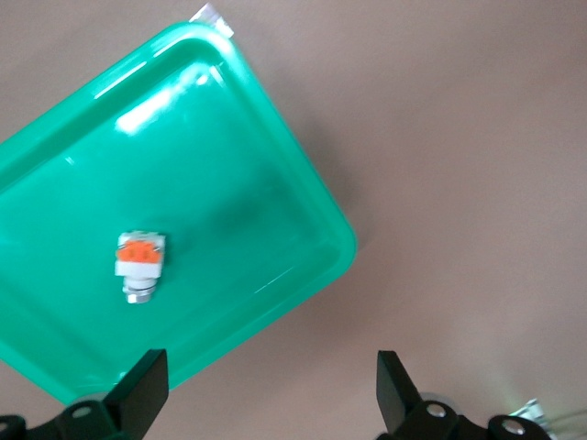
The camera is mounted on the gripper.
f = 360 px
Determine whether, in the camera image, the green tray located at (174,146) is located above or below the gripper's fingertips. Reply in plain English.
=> The green tray located at (174,146) appears above the gripper's fingertips in the camera image.
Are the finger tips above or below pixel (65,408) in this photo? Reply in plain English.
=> In the photo, the finger tips are above pixel (65,408).
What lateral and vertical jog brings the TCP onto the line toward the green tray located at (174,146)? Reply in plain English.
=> Centering the claw on the green tray means moving it 9.9 cm to the left and 11.8 cm up.
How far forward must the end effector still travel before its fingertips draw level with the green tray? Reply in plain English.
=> Along the tool axis, the green tray sits beyond the tool tip by 16.4 cm.
